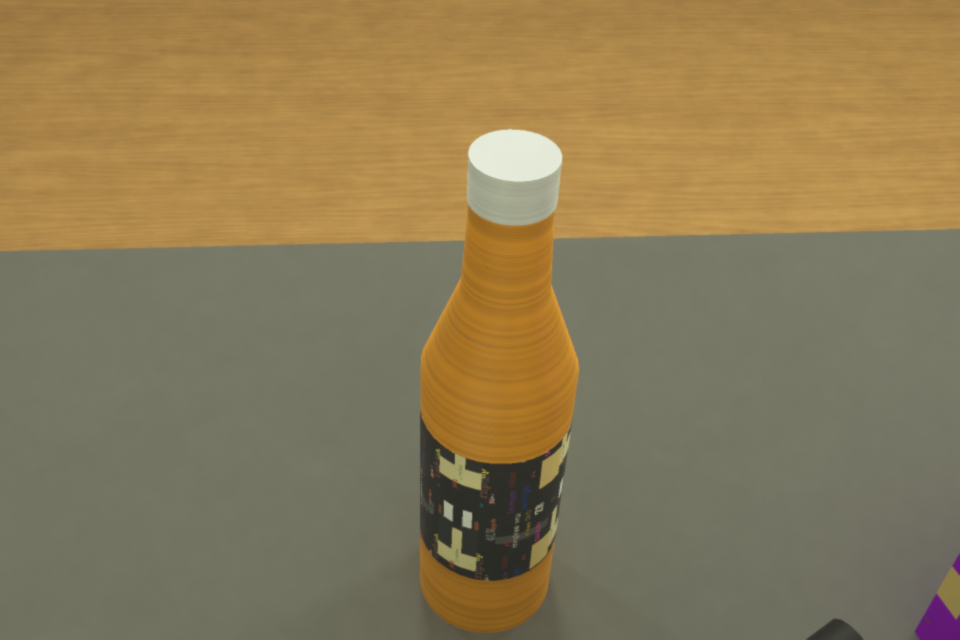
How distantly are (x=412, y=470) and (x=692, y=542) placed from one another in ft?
0.469

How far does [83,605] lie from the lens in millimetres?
472

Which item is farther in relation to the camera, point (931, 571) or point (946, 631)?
point (931, 571)

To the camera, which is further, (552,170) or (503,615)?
(503,615)

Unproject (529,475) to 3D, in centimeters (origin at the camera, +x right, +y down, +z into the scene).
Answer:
(1.9, 5.9, 40.1)

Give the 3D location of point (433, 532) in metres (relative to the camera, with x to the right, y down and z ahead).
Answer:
(-0.019, 0.088, 0.439)

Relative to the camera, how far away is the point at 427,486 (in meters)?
0.426

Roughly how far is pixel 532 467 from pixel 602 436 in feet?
0.548

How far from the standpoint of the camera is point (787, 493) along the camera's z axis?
536 millimetres

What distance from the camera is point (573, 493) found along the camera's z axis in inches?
20.87

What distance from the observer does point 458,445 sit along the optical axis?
1.286 feet

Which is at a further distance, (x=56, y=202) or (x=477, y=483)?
(x=56, y=202)

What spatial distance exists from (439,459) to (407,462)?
13.9cm

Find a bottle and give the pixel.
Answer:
(497, 397)

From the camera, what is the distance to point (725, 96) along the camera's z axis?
2.050 meters

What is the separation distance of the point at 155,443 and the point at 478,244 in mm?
271

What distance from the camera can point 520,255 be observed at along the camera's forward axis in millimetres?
347

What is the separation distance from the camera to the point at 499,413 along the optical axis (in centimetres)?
37.6
